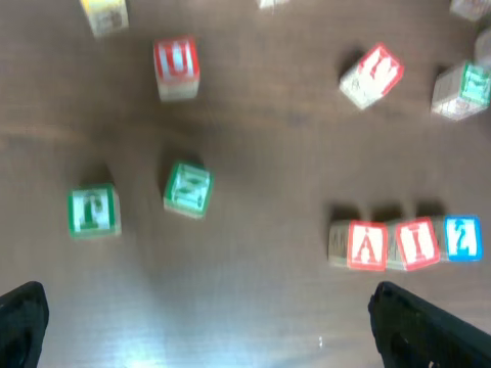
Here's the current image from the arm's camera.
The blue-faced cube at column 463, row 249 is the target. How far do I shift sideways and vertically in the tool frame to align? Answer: Aligning the claw with the blue-faced cube at column 463, row 249 in the gripper's own frame takes 19.5 centimeters right and 8.1 centimeters down.
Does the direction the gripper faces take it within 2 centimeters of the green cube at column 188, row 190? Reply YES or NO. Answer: NO
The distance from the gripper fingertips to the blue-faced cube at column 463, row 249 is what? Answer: The distance separating the blue-faced cube at column 463, row 249 from the fingertips is 24.8 centimeters.
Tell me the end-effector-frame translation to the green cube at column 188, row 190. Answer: In the end effector's own frame, reaching the green cube at column 188, row 190 takes a move of 1.1 centimeters left, 3.2 centimeters down and 13.3 centimeters forward.
